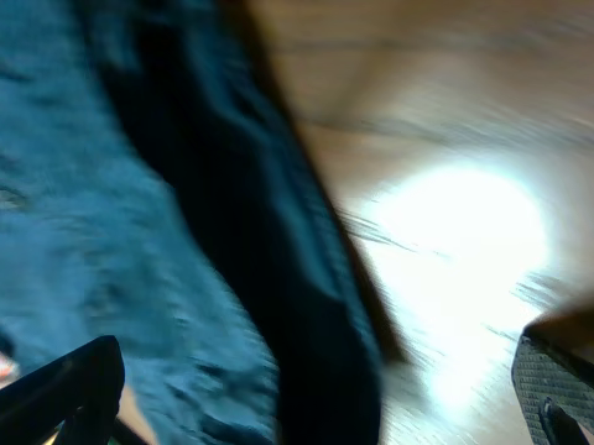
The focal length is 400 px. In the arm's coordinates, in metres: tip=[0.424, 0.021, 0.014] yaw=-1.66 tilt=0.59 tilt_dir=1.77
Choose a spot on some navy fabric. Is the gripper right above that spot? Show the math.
Navy fabric: pixel (166, 155)
Where the gripper would land: (374, 291)
Offset right in the image ≈ -0.059 m
Offset up in the image ≈ 0.034 m
Image right, in the arm's axes = (cos(yaw), sin(yaw)) = (cos(-1.66), sin(-1.66)) = (-0.089, -0.996)
Image up, in the arm's axes = (-sin(yaw), cos(yaw)) = (0.996, -0.089)
Move = offset right * image right + offset up * image up = -0.059 * (-0.089, -0.996) + 0.034 * (0.996, -0.089) = (0.039, 0.056) m
Target = tip + move = (0.424, 0.021) + (0.039, 0.056) = (0.463, 0.077) m
Length of the move = sqrt(0.039^2 + 0.056^2) = 0.068 m
Lined up (within 0.02 m)? 0.068 >= 0.02, so no
